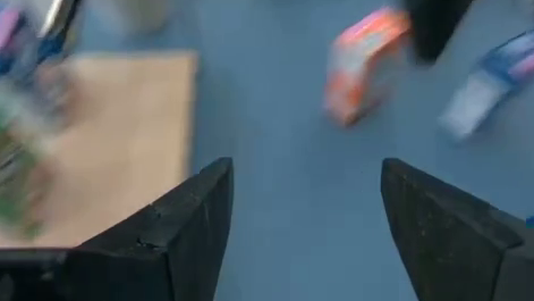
### Which side of the orange cereal box at (364, 55) are the jaws on in the picture, left or right?
left

### Moving the gripper 44 cm ahead, are its fingertips left short of the orange cereal box at (364, 55)?
nope

